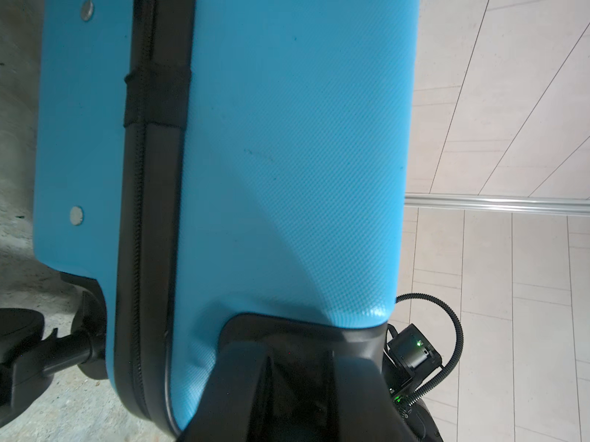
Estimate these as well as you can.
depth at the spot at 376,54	9 cm.
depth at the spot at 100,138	13 cm.
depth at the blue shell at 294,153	10 cm.
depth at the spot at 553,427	61 cm.
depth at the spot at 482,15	39 cm.
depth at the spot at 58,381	18 cm.
